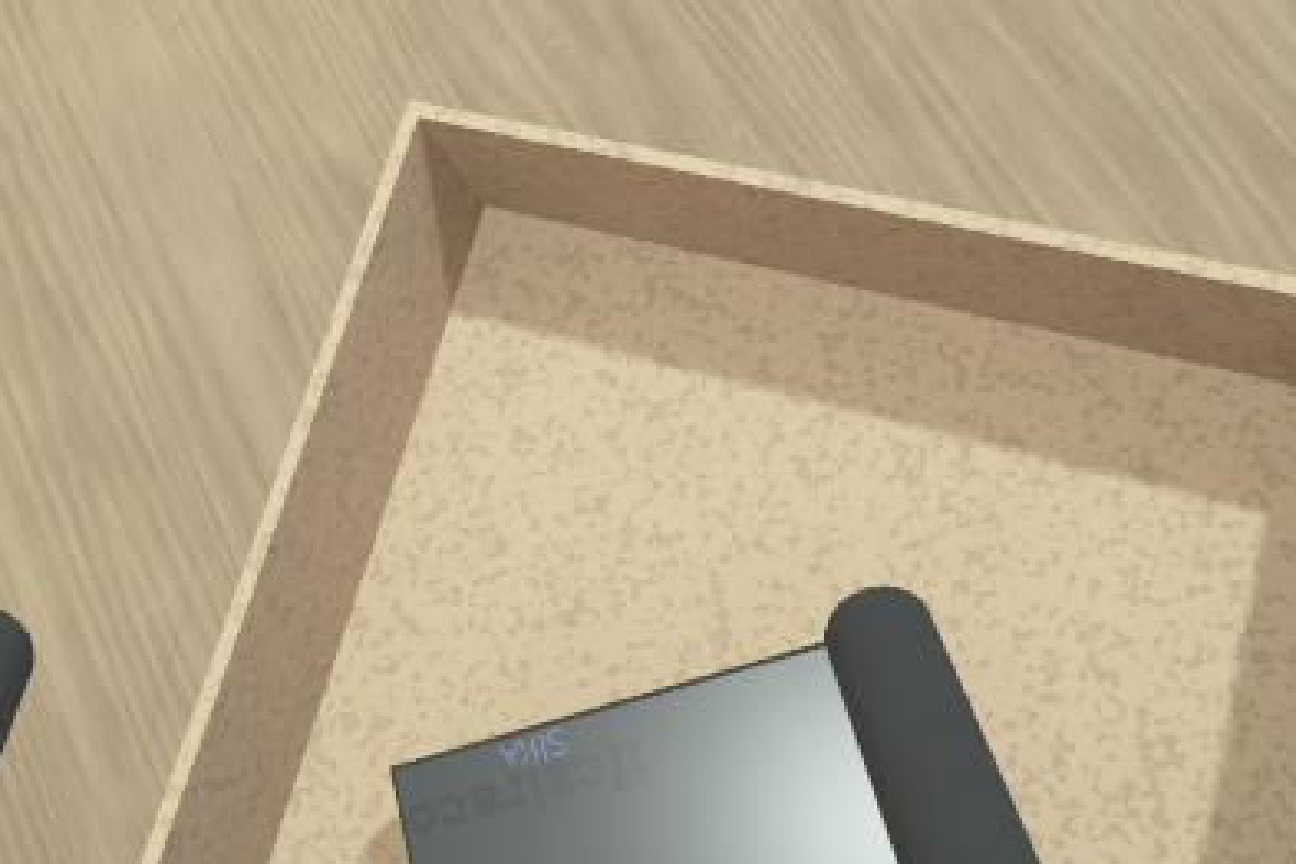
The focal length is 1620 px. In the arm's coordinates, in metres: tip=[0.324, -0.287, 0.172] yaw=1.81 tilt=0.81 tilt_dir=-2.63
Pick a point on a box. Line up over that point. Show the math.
Box: pixel (667, 852)
Spot straight below the gripper: (646, 713)
Gap right in the picture ≈ 0.006 m
Gap up in the picture ≈ -0.018 m
Picture right, in the arm's axes = (cos(yaw), sin(yaw)) = (cos(1.81), sin(1.81)) = (-0.237, 0.972)
Picture up, in the arm's axes = (-sin(yaw), cos(yaw)) = (-0.972, -0.237)
Move = gap right · picture right + gap up · picture up = 0.006 · (-0.237, 0.972) + (-0.018) · (-0.972, -0.237) = (0.016, 0.010) m
Target = tip + move = (0.324, -0.287) + (0.016, 0.010) = (0.340, -0.277) m
Length of the move = √(0.016² + 0.010²) = 0.019 m
Lined up to begin with (within 0.02 m)? 0.019 < 0.02, so yes
